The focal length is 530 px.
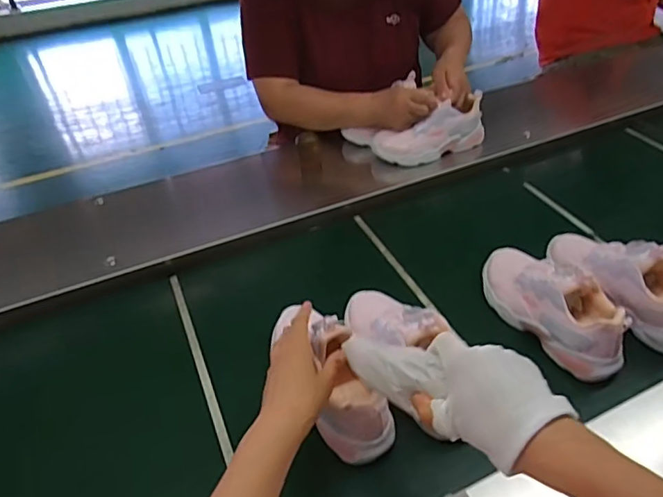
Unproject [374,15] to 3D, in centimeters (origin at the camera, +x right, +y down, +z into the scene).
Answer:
(8.4, -45.2, 102.2)

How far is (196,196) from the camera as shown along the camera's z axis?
2.006m

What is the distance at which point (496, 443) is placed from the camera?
0.366 metres

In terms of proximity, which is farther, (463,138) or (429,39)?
(429,39)

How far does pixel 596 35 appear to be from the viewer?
1.528 meters

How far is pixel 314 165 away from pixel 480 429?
2.205 ft

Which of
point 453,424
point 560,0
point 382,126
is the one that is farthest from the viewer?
point 560,0

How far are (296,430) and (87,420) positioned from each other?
20.52 inches

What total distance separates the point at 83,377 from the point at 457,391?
0.656 metres

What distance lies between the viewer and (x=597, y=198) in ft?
3.406

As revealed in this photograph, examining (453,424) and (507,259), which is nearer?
(453,424)

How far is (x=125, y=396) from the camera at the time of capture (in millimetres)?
859

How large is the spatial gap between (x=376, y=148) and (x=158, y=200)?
1.217 metres

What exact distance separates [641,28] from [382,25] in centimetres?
98.6

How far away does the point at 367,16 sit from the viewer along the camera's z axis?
101.6 cm

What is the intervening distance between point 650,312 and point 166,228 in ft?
5.612

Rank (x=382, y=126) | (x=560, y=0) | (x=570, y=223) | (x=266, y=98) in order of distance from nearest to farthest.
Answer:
(x=570, y=223) < (x=382, y=126) < (x=266, y=98) < (x=560, y=0)

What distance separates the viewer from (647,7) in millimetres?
1479

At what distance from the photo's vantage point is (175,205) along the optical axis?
198.5 cm

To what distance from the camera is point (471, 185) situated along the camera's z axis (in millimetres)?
987

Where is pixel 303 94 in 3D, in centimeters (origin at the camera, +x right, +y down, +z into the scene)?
(-5.3, -29.3, 101.2)

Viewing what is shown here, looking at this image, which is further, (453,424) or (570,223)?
(570,223)

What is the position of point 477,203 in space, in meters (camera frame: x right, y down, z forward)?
(0.270, -0.082, 0.960)
